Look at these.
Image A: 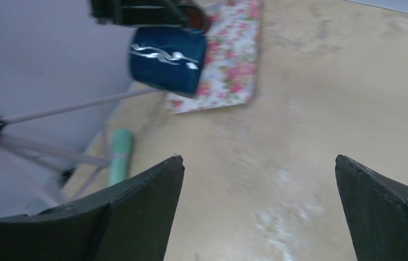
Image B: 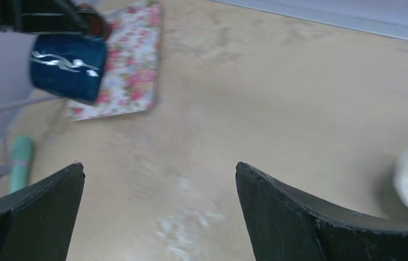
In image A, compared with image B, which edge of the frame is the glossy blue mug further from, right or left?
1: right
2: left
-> 2: left
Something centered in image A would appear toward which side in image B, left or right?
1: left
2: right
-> 1: left
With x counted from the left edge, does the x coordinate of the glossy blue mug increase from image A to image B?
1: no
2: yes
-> 1: no
